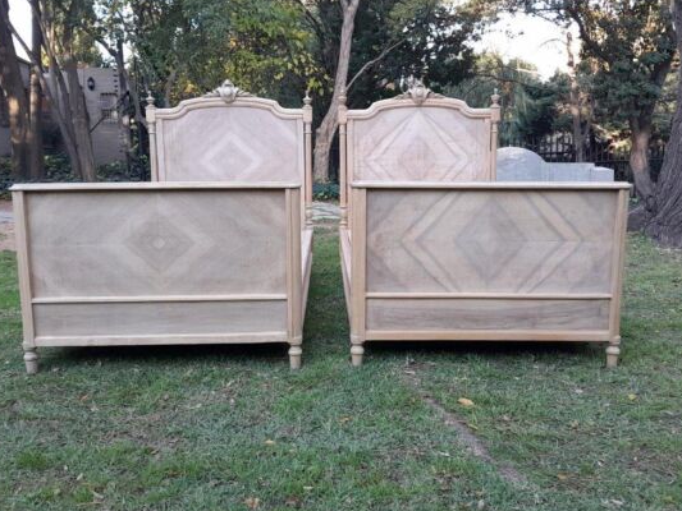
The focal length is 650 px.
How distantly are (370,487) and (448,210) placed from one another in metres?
1.61

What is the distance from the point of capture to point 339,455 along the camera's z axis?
255 centimetres

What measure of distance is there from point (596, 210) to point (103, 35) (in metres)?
12.1

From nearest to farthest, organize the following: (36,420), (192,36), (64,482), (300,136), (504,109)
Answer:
(64,482)
(36,420)
(300,136)
(192,36)
(504,109)

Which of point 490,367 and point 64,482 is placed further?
point 490,367

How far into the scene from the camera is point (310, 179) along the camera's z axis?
6.38m

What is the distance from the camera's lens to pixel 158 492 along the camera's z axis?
2.30 m

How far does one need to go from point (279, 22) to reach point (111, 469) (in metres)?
12.1

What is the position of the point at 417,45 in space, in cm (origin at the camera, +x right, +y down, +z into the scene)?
(199, -545, 1679)

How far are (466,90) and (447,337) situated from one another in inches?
715

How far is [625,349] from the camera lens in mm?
3819

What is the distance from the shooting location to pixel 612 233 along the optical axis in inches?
135

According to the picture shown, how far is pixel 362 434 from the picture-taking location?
2.76 meters

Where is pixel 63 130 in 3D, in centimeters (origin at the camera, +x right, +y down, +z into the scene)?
(-585, -263, 1383)

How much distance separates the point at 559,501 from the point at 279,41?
15.2 m

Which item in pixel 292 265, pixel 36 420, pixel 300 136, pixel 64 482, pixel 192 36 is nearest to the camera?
pixel 64 482

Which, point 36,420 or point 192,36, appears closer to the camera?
point 36,420

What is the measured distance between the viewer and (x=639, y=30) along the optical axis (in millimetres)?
14312

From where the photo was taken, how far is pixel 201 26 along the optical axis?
1232 centimetres

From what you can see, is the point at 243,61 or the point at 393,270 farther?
the point at 243,61

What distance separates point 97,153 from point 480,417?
19538 mm

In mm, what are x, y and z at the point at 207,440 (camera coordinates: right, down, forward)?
(-548, 763, 2721)

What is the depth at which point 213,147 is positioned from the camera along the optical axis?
5.85 m
